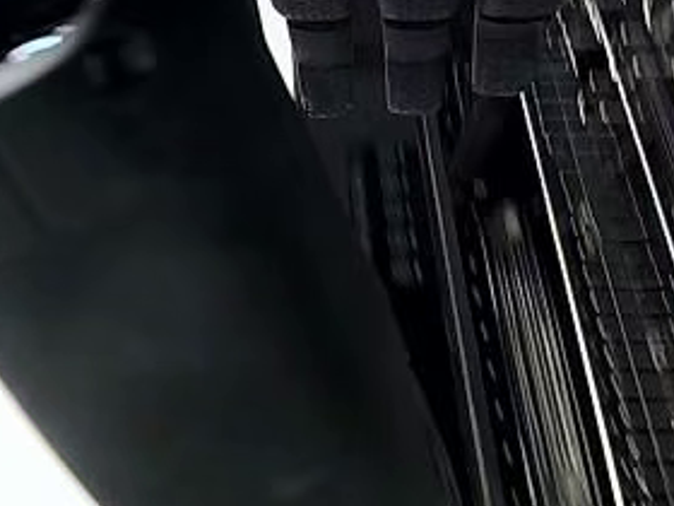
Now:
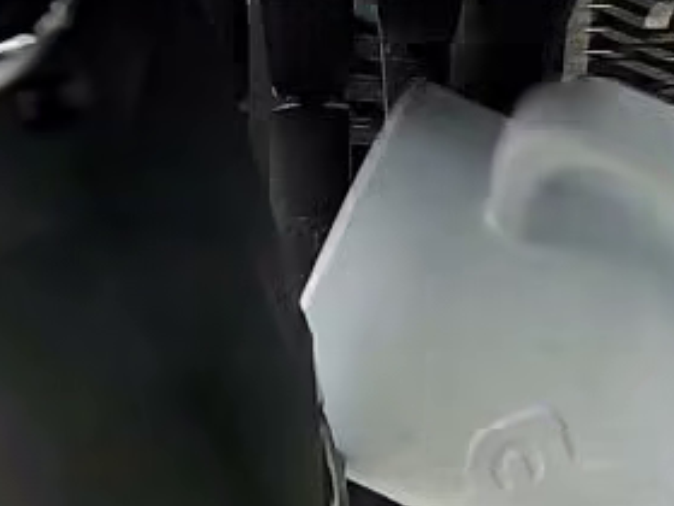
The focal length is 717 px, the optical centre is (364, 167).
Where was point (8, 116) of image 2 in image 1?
on the gripper
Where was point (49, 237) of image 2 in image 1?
on the gripper
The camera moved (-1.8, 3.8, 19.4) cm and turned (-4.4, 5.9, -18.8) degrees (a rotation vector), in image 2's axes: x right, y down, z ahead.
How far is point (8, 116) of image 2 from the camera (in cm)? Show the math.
Match in image 1: it moves with the camera, so can't triangulate
Depth ≈ 4.4 cm
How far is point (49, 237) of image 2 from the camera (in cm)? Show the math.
Match in image 1: it moves with the camera, so can't triangulate
Depth ≈ 4.7 cm
